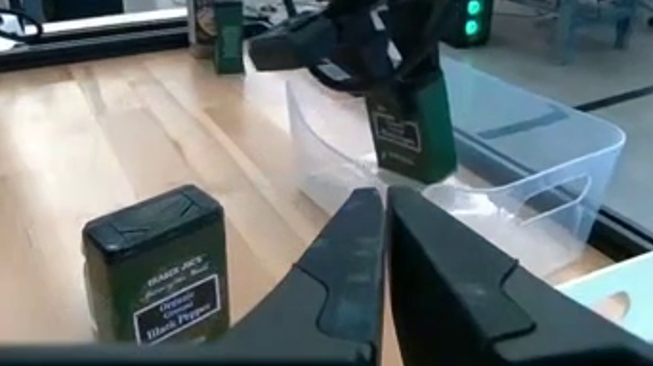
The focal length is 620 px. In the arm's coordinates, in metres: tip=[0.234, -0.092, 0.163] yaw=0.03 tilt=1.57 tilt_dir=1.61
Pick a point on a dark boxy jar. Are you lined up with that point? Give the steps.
Dark boxy jar: at (417, 138)
Where the gripper would land, going straight down: below the image
Gap right in the image ≈ 0.062 m
Gap up in the image ≈ 0.310 m
Image right, in the arm's axes = (cos(yaw), sin(yaw)) = (cos(0.03), sin(0.03)) = (1.000, 0.030)
Image up, in the arm's axes = (-sin(yaw), cos(yaw)) = (-0.030, 1.000)
Move = gap right * image right + gap up * image up = 0.062 * (1.000, 0.030) + 0.310 * (-0.030, 1.000) = (0.053, 0.312) m
Target = tip + move = (0.234, -0.092) + (0.053, 0.312) = (0.287, 0.220) m
Distance to move = sqrt(0.053^2 + 0.312^2) = 0.316 m
Lined up (within 0.02 m)? 0.316 >= 0.02, so no
